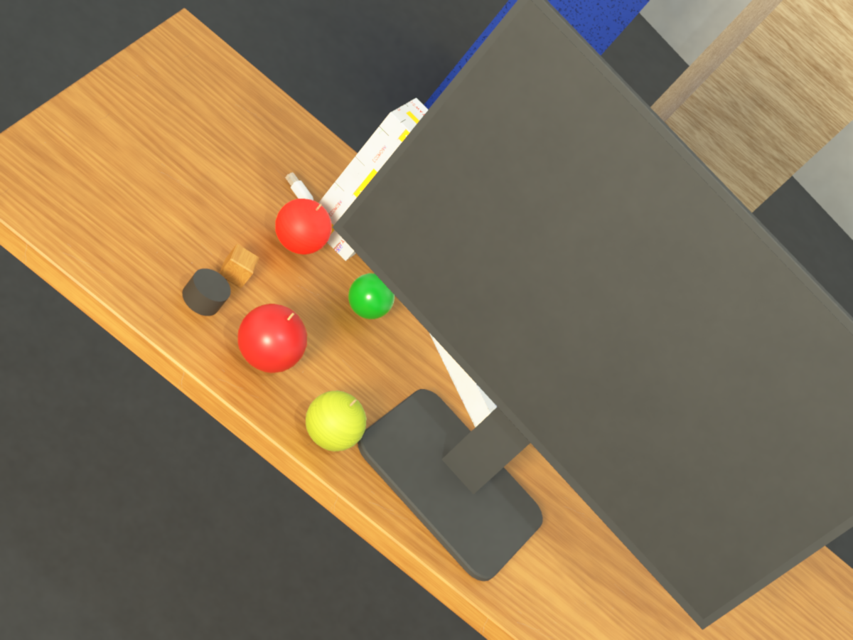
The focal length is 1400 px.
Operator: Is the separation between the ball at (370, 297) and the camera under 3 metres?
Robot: Yes
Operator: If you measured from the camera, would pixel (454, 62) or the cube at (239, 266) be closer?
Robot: The cube at (239, 266)
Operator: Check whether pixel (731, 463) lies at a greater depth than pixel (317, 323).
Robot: No
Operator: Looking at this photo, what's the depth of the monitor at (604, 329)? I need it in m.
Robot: 1.46 metres
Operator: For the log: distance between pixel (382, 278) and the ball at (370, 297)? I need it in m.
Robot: 0.12 metres
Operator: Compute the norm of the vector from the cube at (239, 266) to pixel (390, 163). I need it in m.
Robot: 0.23 metres
